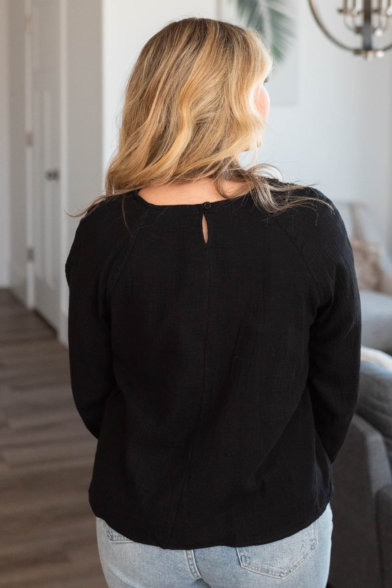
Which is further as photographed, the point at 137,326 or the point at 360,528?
the point at 360,528

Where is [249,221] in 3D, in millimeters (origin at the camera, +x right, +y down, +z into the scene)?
(64, -86, 747)

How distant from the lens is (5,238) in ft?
18.7

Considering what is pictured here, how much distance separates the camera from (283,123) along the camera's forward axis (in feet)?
13.4

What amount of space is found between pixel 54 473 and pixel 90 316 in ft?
5.91

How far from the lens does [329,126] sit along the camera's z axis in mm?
4254

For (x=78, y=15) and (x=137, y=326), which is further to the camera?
(x=78, y=15)

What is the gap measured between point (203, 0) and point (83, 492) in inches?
107

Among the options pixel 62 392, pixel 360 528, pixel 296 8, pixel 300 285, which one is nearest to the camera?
pixel 300 285

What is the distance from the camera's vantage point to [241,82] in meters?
0.77

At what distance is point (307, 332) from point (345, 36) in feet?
13.0

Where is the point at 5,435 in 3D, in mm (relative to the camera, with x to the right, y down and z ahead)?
(-844, 623, 2787)

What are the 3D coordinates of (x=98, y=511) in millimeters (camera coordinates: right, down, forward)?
(-133, 297, 862)

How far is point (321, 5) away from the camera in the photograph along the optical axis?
4.13 m

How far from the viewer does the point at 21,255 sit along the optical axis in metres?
5.30

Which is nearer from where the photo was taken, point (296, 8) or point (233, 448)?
point (233, 448)

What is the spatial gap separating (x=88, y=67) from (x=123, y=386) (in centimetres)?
302

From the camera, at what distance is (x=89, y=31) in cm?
346

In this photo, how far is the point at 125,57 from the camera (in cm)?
332

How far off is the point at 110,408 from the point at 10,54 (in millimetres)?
5084

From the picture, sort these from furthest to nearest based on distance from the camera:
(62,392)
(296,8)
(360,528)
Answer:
(296,8)
(62,392)
(360,528)

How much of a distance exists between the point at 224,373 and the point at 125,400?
0.15 m

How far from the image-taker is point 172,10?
343cm
